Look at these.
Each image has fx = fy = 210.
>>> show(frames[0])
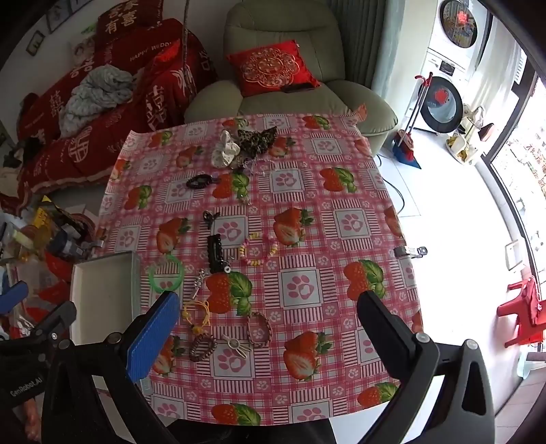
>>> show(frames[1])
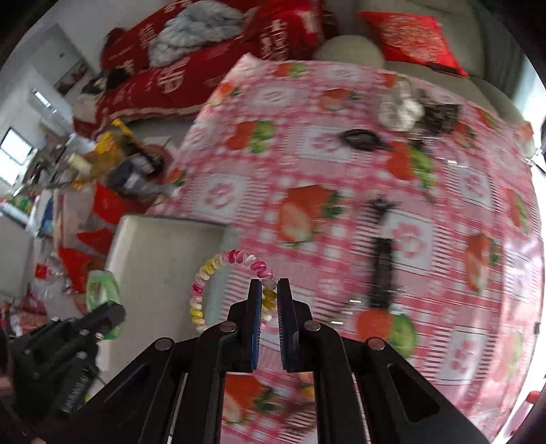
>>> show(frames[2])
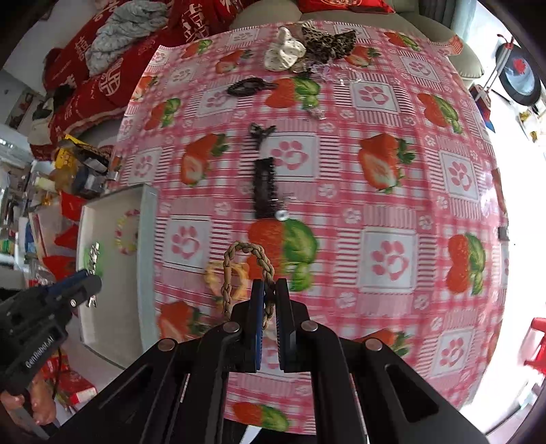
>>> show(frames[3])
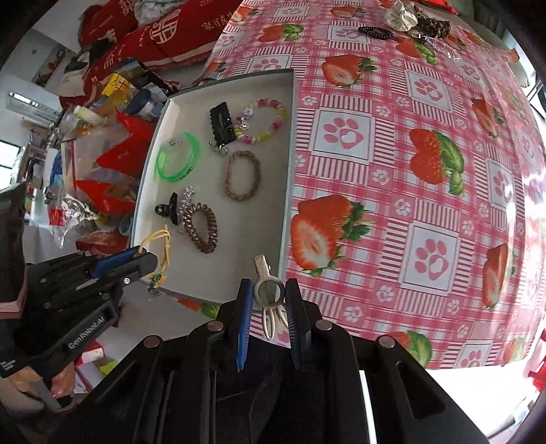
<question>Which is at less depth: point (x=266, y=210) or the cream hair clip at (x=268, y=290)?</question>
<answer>cream hair clip at (x=268, y=290)</answer>
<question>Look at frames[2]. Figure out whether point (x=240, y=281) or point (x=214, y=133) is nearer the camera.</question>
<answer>point (x=240, y=281)</answer>
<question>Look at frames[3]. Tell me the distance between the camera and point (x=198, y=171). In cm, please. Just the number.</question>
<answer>26.2</answer>
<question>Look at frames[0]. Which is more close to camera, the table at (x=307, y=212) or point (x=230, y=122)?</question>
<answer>table at (x=307, y=212)</answer>
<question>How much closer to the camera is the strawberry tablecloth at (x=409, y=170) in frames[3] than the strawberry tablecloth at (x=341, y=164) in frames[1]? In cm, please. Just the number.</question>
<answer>7.1</answer>
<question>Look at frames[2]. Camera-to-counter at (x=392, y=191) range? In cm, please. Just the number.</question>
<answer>21.7</answer>
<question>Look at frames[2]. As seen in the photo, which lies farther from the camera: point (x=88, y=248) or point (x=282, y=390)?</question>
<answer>point (x=88, y=248)</answer>
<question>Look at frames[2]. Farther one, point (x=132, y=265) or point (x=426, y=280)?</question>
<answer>point (x=132, y=265)</answer>
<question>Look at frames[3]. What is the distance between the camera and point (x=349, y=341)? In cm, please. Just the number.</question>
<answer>7.0</answer>
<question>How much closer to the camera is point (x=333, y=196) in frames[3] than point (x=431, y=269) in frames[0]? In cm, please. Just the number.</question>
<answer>70.6</answer>
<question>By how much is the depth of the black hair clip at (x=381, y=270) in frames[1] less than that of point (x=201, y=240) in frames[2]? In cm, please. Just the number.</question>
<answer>6.3</answer>
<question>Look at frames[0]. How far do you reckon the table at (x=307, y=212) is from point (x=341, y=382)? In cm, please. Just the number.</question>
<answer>34.0</answer>
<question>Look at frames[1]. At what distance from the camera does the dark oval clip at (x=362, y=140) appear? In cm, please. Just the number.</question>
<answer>25.9</answer>
